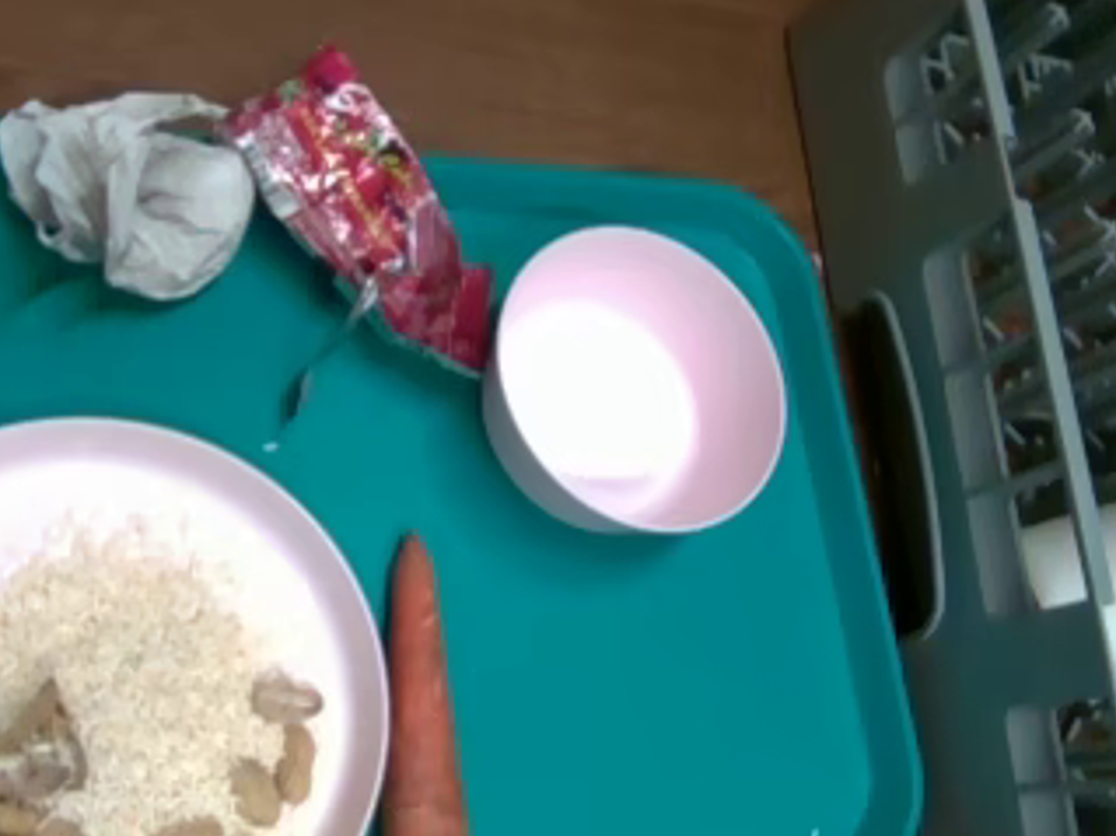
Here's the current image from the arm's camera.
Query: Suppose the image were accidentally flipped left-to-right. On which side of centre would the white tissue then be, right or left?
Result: Right.
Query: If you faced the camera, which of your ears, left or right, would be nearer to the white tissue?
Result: Right.
